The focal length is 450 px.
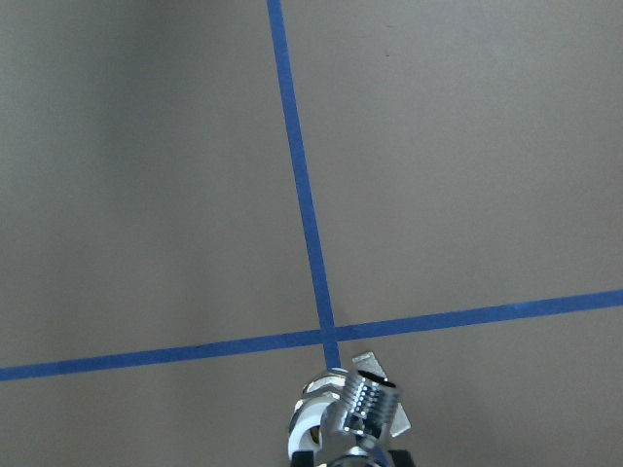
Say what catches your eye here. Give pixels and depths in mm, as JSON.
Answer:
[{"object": "chrome pipe", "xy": [367, 404], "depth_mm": 149}]

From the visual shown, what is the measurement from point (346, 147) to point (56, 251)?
0.766 feet

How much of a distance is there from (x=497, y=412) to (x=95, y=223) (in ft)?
1.026

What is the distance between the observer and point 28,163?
352 millimetres

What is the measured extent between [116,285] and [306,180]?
0.162 meters

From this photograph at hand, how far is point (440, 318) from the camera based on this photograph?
29.7cm

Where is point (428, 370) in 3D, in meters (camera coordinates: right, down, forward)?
(0.077, 0.092, 0.296)

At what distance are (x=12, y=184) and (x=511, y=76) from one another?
0.379m

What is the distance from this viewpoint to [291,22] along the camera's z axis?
32.5cm

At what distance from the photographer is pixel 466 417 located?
291 mm

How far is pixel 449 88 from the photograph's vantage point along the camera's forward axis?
1.000 ft

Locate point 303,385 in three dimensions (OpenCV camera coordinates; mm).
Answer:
(-6, 106, 308)

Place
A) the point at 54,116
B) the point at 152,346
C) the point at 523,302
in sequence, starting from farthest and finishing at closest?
the point at 54,116 > the point at 152,346 > the point at 523,302

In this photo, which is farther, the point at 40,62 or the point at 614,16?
the point at 40,62

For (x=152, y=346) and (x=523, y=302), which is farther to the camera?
(x=152, y=346)

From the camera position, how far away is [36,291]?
13.56 inches

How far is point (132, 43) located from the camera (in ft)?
1.128

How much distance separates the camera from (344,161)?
1.028ft
